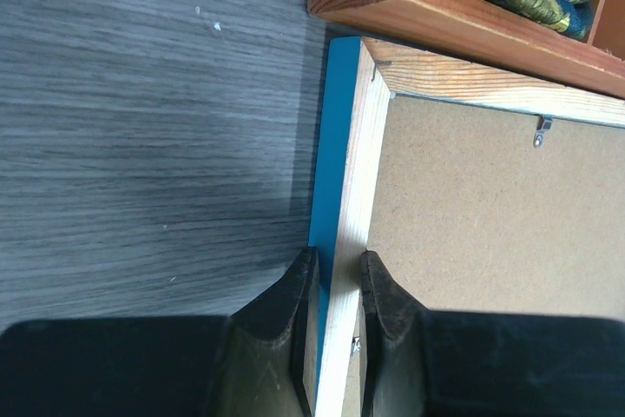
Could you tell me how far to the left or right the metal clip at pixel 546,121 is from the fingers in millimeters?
right: 110
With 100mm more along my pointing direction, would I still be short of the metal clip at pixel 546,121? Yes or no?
no
